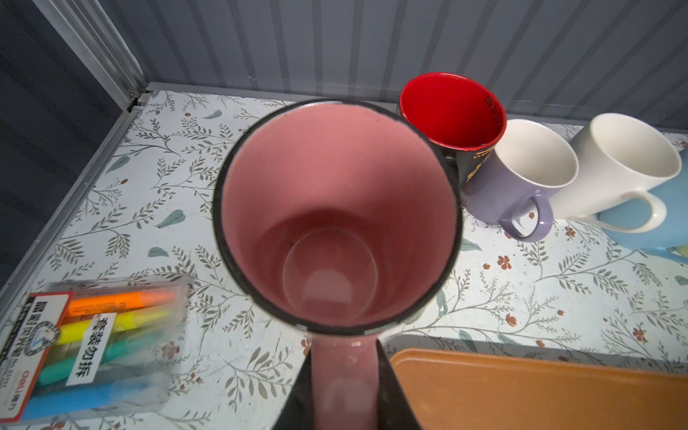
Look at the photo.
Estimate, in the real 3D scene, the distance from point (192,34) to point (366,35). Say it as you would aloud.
Ten inches

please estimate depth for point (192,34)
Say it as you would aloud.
Fourteen inches

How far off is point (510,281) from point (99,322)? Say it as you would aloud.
Sixteen inches

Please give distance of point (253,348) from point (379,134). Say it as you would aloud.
Nine inches

